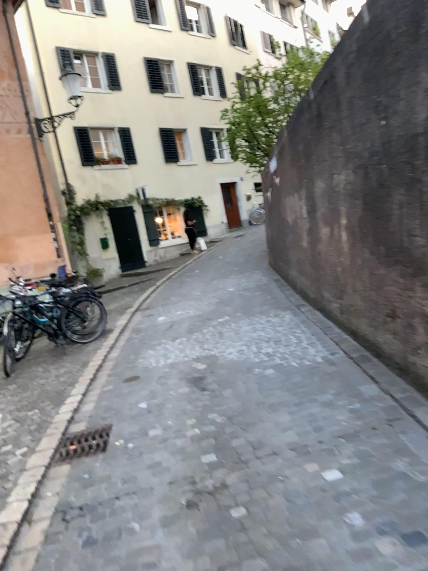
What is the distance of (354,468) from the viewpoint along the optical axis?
2.47m

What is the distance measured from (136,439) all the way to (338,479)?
1546 mm

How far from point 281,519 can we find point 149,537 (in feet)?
2.12

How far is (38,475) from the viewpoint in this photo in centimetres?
312

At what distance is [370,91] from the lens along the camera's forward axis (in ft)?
11.5

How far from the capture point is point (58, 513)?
8.68 feet

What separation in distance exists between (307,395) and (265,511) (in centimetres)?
133

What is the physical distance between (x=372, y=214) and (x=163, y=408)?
2287 millimetres

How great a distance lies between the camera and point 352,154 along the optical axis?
4094 millimetres

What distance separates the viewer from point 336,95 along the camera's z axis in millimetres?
4441

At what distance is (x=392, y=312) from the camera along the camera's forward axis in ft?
11.6

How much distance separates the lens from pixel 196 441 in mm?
3158

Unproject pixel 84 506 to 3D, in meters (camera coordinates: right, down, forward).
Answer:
(-0.72, 1.27, 2.66)

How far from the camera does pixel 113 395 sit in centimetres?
442

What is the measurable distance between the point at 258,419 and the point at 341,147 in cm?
263

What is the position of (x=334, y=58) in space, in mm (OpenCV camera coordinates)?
(1138, -2072, 4441)

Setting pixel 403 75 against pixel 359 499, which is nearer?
pixel 359 499

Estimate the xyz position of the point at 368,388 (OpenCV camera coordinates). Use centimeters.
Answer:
(111, 78, 340)

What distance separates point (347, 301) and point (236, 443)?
2.17 meters
